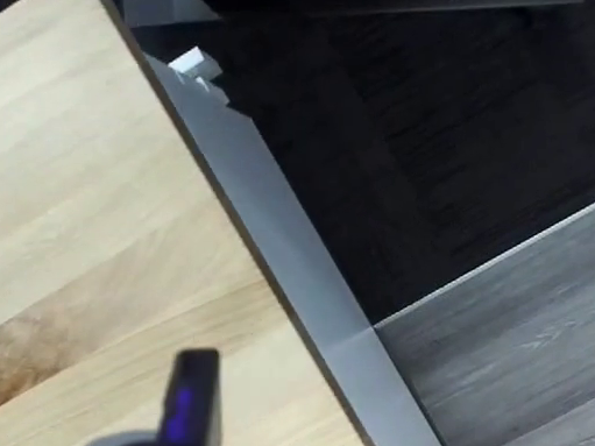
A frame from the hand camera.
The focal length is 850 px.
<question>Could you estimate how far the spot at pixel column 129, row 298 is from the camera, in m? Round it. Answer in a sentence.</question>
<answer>In camera coordinates, the spot at pixel column 129, row 298 has a depth of 0.50 metres.</answer>
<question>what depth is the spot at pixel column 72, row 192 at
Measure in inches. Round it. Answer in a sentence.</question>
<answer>The range from the camera to the spot at pixel column 72, row 192 is 20 inches.</answer>
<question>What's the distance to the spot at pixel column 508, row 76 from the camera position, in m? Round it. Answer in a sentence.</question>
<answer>Seen from the camera, the spot at pixel column 508, row 76 lies at a depth of 1.37 metres.</answer>
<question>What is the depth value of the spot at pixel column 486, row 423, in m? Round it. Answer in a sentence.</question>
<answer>The z-distance from the camera to the spot at pixel column 486, row 423 is 1.40 metres.</answer>
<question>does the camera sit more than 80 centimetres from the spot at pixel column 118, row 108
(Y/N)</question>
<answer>N</answer>
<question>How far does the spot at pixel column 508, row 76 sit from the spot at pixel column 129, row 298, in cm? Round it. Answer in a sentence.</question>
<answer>A straight line from the spot at pixel column 129, row 298 to the spot at pixel column 508, row 76 would be 100 centimetres long.</answer>
